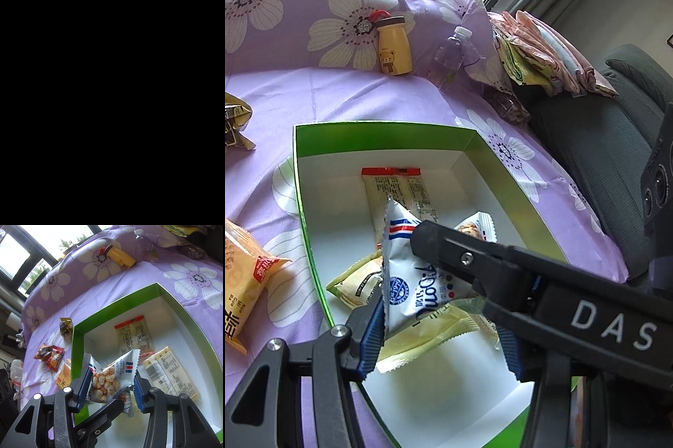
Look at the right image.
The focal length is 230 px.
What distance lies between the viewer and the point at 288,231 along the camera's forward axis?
16.2 centimetres

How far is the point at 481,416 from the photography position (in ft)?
0.479

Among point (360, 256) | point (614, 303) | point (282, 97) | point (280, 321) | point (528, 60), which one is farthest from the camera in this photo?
point (528, 60)

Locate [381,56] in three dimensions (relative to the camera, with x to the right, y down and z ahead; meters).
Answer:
(-0.143, -0.359, 0.379)

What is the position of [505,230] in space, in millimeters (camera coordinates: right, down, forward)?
(63, 7, 253)

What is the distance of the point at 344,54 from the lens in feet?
1.143

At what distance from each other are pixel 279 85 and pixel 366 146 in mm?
239

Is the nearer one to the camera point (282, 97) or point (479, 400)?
point (479, 400)

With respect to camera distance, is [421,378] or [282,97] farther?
[282,97]

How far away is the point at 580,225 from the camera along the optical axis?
47.2cm

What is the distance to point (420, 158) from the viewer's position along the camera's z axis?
9.97 inches

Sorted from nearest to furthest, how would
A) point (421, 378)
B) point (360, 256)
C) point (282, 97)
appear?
point (421, 378) → point (360, 256) → point (282, 97)

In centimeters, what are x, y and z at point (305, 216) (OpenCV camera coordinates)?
(-12.5, -0.8, 17.4)

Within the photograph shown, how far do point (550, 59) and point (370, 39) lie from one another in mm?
478

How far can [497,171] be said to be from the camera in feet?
0.804

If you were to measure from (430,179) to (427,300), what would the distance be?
196 mm

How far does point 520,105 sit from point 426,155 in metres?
0.460

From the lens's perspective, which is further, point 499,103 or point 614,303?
point 499,103

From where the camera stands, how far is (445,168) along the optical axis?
293 millimetres

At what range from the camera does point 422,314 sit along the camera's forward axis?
0.096 metres

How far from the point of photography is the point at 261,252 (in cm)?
12.6

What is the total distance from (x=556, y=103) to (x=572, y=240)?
0.528m
